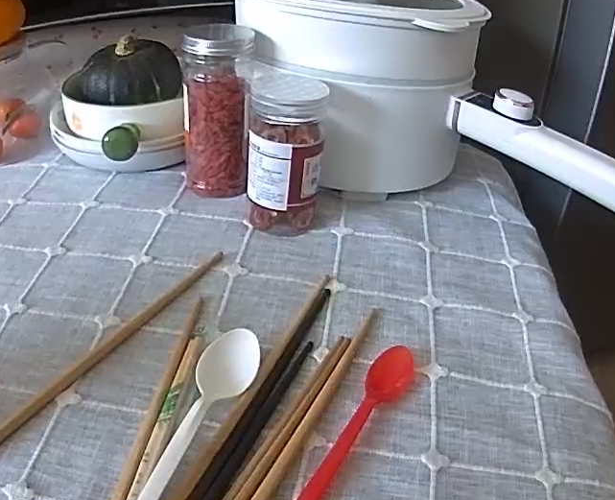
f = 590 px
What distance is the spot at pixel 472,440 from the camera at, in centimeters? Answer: 32.5 centimeters.
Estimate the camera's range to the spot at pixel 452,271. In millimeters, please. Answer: 461 millimeters.
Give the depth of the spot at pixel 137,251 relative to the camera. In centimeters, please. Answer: 44.5 centimeters.
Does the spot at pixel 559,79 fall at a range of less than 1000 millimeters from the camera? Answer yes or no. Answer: Yes.
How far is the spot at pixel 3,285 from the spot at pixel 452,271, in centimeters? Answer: 34.5 centimeters.
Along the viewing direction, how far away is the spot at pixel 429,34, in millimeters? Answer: 440 millimeters.
